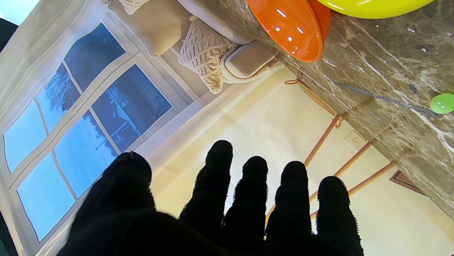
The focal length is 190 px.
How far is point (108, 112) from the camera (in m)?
0.61
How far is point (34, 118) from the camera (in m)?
0.70
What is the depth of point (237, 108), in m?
0.53
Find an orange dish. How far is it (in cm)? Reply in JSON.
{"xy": [294, 28], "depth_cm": 26.4}
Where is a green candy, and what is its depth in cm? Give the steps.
Position in the image: (442, 102)
Edge pixels: (441, 94), (441, 114)
Size in pixels = 114 - 94 = 20 px
Actual size ~ 2.0 cm
Distance from the camera = focal length * actual size / size in pixels = 190 * 2.0 / 20 = 19.0 cm
